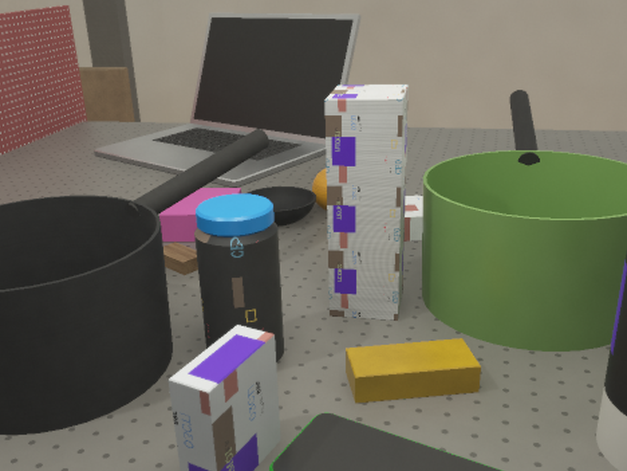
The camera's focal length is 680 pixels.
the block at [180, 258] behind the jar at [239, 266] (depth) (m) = 0.226
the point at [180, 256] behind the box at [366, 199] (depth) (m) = 0.150
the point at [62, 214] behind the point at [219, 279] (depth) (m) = 0.111
